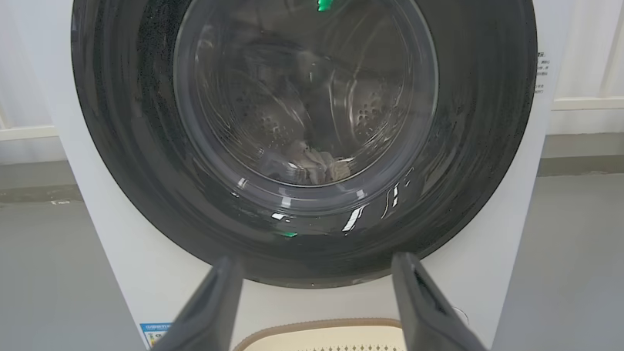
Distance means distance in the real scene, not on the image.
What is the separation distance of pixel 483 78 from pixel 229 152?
297mm

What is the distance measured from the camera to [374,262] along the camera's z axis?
45.2 cm

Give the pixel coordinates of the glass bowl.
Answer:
(306, 78)

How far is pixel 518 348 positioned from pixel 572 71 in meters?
1.043

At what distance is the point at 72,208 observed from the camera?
116.7 centimetres

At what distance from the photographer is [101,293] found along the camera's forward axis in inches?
31.88

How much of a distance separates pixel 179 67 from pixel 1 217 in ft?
3.669

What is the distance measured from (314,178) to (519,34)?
26.8cm

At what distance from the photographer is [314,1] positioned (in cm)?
38.8

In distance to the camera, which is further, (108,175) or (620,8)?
(620,8)

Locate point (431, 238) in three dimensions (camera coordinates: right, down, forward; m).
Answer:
(0.141, 0.075, 0.439)

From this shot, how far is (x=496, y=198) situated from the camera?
46.9 centimetres

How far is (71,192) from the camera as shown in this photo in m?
1.141

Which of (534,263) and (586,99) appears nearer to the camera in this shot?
(534,263)

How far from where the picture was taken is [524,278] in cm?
76.5

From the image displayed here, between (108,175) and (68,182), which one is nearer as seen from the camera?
(108,175)

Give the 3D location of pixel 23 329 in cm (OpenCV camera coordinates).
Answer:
(-57.5, 30.6, 73.2)

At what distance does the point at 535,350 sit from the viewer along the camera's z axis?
0.595 meters
